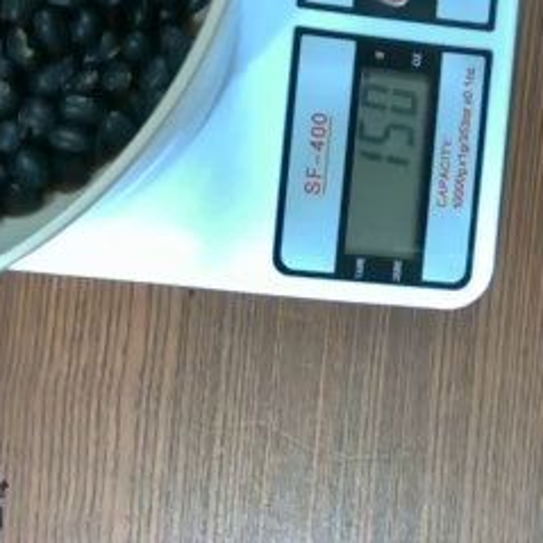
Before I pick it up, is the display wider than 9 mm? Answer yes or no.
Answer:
yes
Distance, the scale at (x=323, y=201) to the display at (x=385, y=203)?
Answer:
17 mm
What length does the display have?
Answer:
50 mm
